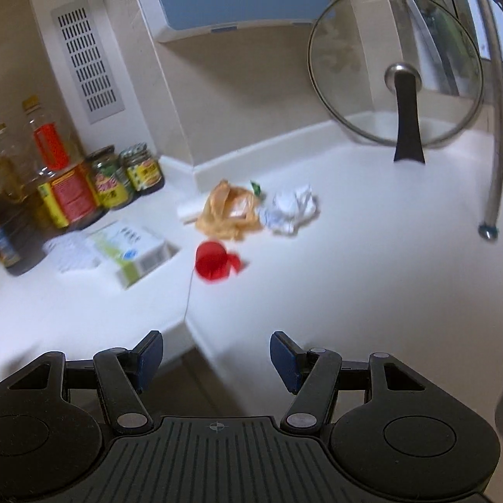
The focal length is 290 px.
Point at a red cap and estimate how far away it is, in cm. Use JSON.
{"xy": [213, 262], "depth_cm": 28.5}
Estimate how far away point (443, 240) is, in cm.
23.5
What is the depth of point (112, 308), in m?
0.301
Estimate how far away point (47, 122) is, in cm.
42.3
